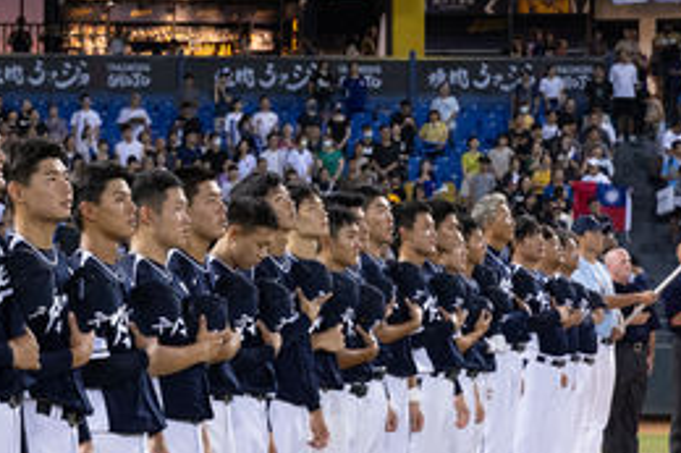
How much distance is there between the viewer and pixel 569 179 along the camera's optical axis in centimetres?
3396

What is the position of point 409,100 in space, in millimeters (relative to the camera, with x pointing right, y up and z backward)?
(1154, 2099, -37567)

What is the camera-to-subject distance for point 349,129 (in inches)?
1453

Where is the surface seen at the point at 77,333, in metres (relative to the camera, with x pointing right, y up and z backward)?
(-1.10, -0.45, -9.32)

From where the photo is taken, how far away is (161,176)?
35.1 feet

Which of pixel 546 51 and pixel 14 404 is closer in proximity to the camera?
pixel 14 404

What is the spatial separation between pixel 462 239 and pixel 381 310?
254 cm

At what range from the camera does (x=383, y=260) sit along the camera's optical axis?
1498 cm

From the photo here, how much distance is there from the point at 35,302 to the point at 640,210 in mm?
27651

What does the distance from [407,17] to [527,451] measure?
2709cm

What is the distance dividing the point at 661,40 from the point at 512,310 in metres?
28.7

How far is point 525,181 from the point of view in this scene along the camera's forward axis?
33.0 m

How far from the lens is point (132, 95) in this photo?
36320 millimetres

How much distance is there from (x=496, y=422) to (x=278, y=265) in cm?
524

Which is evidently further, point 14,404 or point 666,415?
point 666,415

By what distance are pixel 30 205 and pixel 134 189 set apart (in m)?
1.49

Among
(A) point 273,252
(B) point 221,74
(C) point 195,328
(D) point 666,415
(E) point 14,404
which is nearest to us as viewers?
(E) point 14,404

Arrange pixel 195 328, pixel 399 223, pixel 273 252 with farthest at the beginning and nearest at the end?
pixel 399 223 > pixel 273 252 > pixel 195 328

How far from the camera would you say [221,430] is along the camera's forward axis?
36.3ft

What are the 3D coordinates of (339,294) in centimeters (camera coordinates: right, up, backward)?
(-1, -39, -1292)

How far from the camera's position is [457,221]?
15.7 m

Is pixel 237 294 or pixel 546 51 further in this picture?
pixel 546 51

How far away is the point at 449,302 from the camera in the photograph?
1542cm
